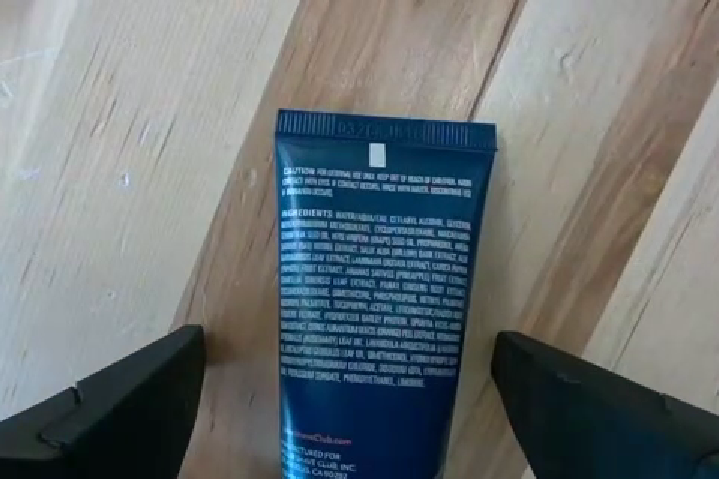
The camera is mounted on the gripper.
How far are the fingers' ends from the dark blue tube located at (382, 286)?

1.0 inches

